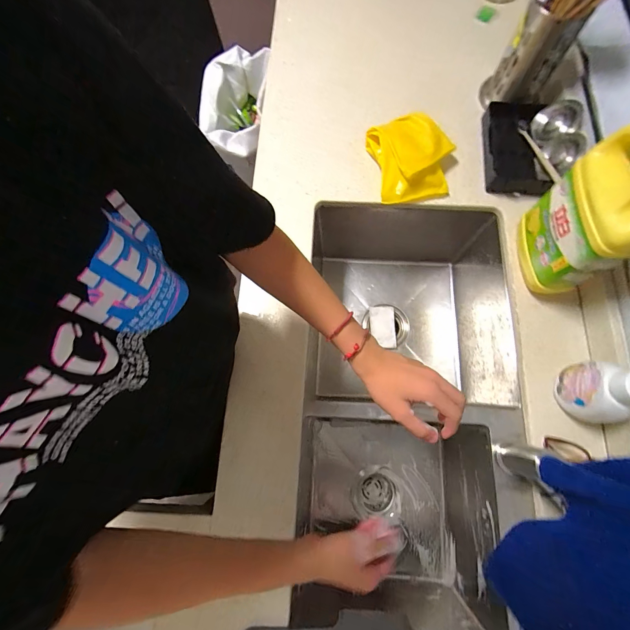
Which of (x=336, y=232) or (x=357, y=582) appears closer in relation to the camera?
(x=357, y=582)

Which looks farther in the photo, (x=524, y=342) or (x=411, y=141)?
(x=411, y=141)

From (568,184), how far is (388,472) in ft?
1.952

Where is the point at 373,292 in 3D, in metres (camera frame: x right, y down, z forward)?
(0.149, -0.057, 0.777)

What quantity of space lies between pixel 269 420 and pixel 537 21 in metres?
0.815

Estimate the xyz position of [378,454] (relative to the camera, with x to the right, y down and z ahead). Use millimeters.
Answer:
(136, 295, 654)

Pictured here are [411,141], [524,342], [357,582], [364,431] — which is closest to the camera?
[357,582]

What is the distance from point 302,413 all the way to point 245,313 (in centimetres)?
19.2

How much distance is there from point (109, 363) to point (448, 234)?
0.654 metres

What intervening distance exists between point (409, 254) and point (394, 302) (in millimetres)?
122

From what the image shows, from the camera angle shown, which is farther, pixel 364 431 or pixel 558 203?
pixel 364 431

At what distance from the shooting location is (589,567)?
0.815 ft

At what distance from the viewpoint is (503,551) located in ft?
1.006

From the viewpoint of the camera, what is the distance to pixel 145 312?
23.9 centimetres

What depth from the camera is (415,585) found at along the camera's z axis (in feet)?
1.852

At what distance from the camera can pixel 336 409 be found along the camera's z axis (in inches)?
19.80

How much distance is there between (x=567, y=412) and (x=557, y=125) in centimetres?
52.8

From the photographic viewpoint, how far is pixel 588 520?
276mm

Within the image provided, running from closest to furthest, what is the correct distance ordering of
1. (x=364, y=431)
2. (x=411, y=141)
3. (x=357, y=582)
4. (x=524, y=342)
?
(x=357, y=582) → (x=524, y=342) → (x=411, y=141) → (x=364, y=431)

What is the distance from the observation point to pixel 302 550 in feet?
1.164

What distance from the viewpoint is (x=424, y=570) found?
594mm

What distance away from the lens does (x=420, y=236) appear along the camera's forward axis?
0.691m

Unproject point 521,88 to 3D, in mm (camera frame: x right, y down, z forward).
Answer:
(410, -448, 609)
